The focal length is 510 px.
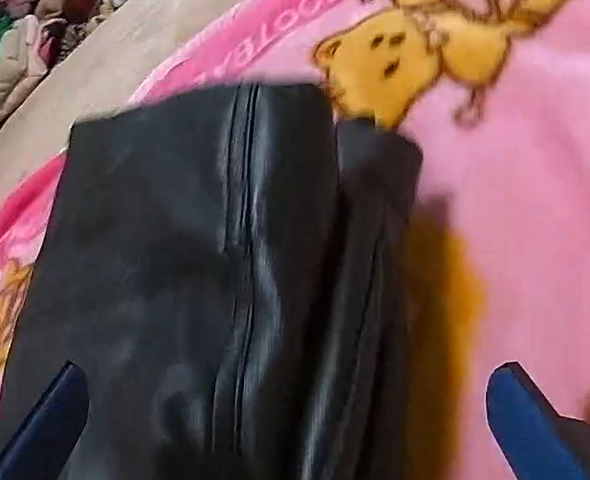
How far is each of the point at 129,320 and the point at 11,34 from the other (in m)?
2.095

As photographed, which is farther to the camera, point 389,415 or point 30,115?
point 30,115

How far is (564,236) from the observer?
0.608ft

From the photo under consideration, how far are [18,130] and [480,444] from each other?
1.637m

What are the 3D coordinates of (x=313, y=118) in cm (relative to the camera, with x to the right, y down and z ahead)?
(0.8, -4.8, 19.7)

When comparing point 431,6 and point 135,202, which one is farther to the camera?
point 431,6

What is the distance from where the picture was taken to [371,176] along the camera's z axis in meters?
0.211

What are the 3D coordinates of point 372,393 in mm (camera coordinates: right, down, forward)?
(27, 53, 168)

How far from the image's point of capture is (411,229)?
24.6 cm

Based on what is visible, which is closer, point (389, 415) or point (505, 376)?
point (505, 376)

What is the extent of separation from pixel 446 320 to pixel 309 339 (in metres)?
0.071

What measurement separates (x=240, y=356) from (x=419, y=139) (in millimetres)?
173

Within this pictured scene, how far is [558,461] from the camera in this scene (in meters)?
0.077

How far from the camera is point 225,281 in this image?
0.176m

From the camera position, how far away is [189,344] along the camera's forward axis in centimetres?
17.1

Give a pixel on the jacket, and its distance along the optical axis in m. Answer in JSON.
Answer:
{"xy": [210, 347], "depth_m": 0.167}

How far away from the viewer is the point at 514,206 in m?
0.210

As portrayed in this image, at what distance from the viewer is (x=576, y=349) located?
159 mm
